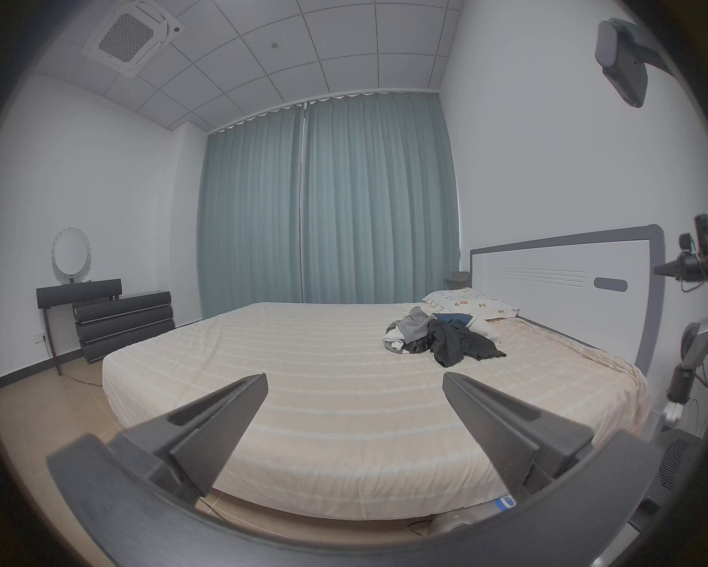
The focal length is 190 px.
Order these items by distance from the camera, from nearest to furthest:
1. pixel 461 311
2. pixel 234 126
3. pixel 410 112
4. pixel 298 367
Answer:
pixel 298 367 → pixel 461 311 → pixel 410 112 → pixel 234 126

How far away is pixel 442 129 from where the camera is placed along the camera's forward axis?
1.694 meters

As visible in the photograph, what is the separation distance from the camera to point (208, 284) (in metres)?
2.270

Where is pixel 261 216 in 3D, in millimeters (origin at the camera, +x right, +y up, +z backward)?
(-1073, 787, -2067)

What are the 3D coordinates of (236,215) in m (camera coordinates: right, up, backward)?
(-1.460, 0.857, -2.112)

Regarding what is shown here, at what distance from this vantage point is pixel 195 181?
6.738 feet

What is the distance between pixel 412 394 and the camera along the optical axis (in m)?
0.448

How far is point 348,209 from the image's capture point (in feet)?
6.348

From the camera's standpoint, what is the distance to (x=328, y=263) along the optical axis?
6.617ft

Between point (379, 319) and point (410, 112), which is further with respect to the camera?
point (410, 112)

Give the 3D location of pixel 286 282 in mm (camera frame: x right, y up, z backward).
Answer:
(-751, 7, -2097)

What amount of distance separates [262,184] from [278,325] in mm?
1860

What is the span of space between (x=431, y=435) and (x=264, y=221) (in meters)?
2.364

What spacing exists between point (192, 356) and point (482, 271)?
72.63 inches

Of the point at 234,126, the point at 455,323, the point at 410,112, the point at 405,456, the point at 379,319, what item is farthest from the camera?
the point at 234,126

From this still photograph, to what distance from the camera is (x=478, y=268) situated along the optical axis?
138.8 centimetres

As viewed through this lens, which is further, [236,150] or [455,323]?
[236,150]

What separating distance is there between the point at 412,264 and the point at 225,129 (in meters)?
3.285

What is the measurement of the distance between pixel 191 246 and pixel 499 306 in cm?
338.0

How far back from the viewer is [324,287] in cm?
204.9

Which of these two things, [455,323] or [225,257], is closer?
[455,323]

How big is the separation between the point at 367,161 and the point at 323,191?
58.4cm

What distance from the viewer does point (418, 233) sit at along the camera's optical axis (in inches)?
74.01
